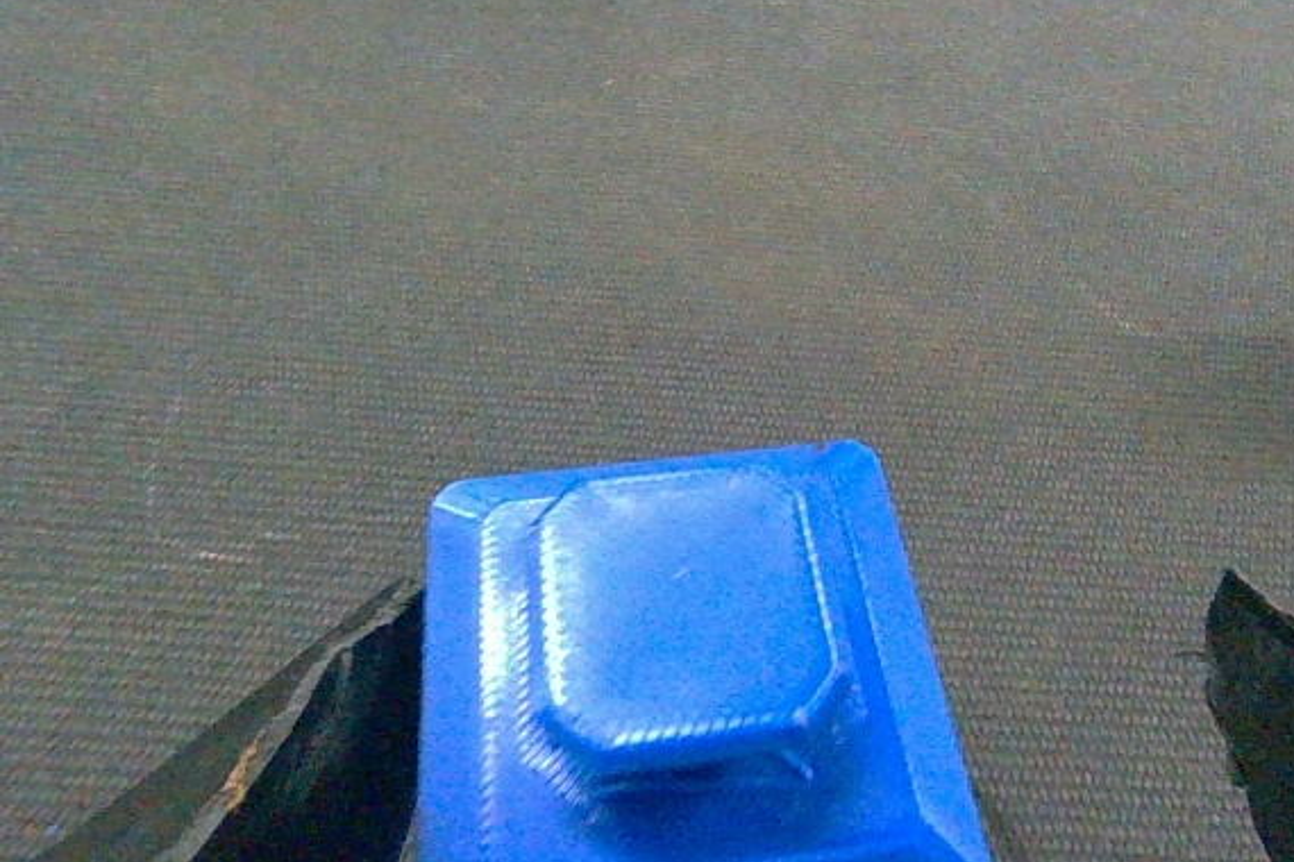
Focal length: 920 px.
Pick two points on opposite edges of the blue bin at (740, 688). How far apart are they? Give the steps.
True size: about 4.2 cm
Edge pixels: (425, 688), (940, 688)
Apparent size = 940 - 425 = 515 px
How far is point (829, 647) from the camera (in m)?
0.065
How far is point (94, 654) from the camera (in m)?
0.146
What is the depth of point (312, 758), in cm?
7.3
